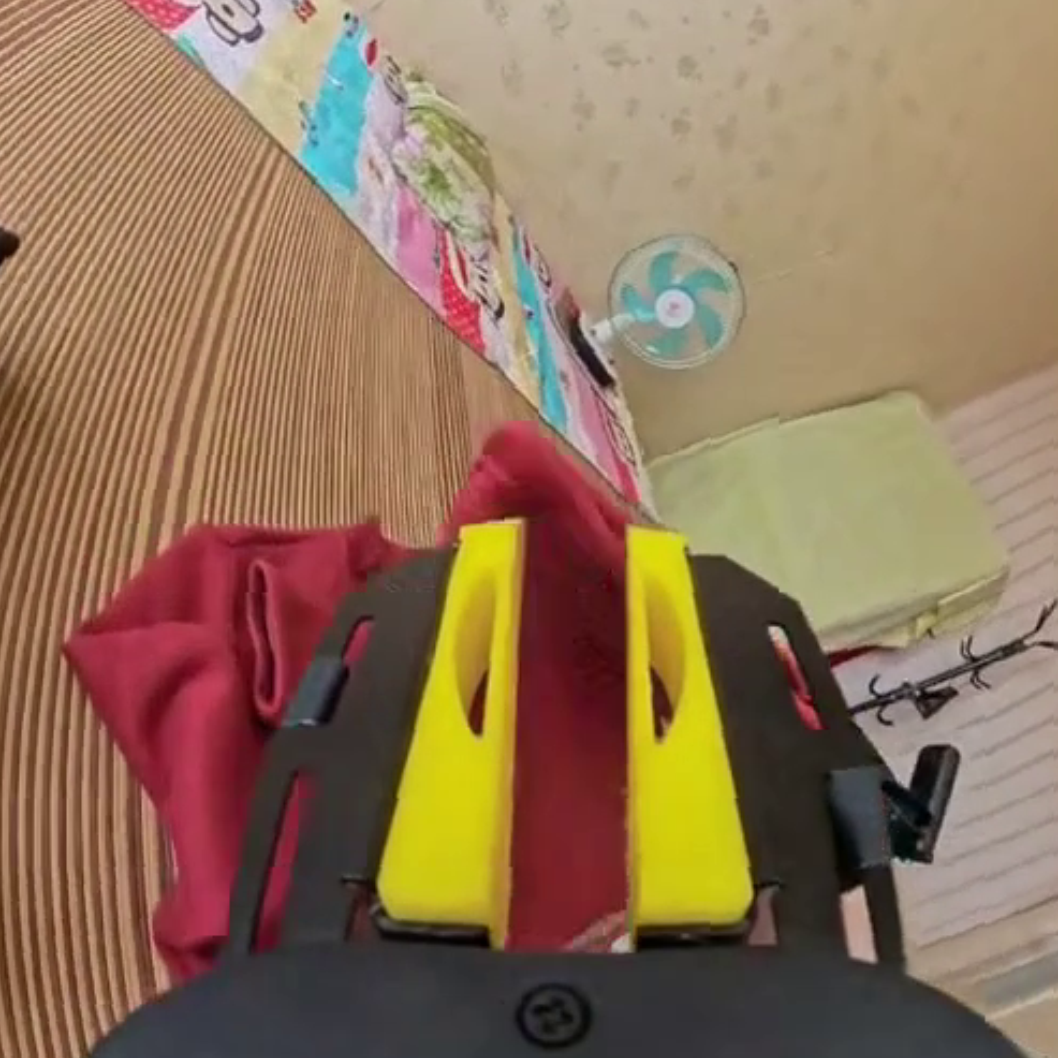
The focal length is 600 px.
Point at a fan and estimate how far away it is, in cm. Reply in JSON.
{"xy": [670, 299], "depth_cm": 186.7}
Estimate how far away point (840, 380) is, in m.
2.79
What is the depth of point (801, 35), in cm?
141.1
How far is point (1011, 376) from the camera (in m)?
2.99
